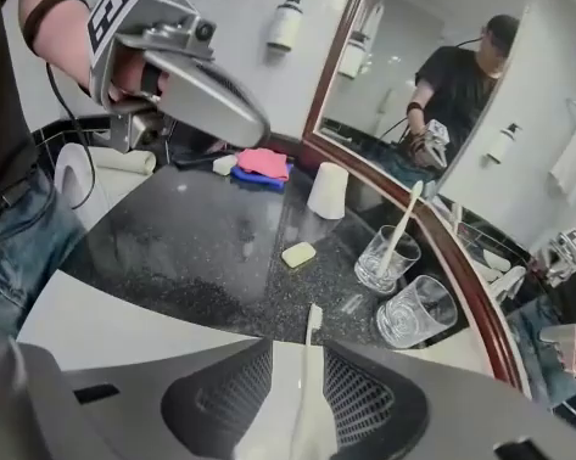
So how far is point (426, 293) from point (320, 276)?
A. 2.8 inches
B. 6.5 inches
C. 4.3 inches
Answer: B.
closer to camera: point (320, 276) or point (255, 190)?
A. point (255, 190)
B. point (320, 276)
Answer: B.
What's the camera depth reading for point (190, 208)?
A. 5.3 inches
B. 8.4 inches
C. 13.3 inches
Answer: C.
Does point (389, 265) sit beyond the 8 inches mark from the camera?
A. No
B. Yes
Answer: B.
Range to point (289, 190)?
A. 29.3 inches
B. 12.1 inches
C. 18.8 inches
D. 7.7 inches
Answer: C.
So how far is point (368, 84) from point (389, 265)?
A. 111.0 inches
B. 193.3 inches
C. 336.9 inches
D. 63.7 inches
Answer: D.
